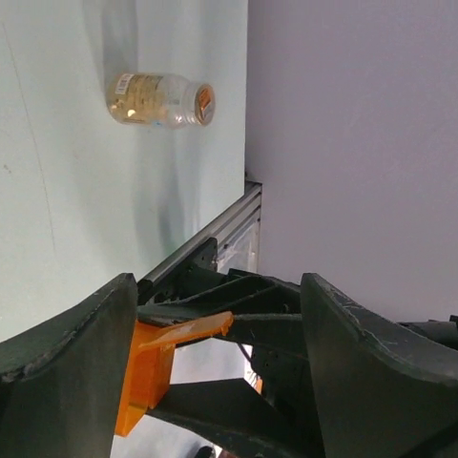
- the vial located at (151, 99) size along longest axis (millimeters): 103
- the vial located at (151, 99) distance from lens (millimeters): 369
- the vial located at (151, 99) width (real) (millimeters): 45
